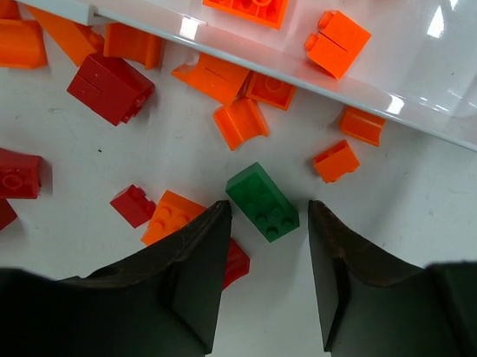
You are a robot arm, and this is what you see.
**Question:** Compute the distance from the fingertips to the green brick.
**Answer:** 1.6 cm

